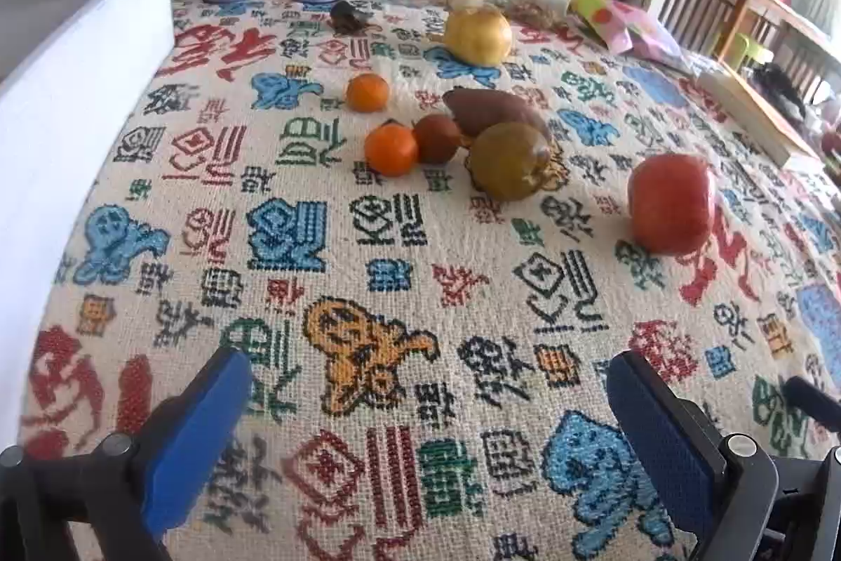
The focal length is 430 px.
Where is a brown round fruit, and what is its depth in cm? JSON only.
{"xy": [435, 137], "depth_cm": 26.6}
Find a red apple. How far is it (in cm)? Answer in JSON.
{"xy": [673, 203], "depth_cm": 22.5}
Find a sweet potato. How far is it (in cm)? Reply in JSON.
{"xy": [492, 108], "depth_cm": 28.6}
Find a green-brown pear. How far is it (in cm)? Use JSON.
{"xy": [511, 161], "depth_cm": 24.2}
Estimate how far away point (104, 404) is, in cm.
13.9
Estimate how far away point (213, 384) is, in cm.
8.7
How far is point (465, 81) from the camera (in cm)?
37.0
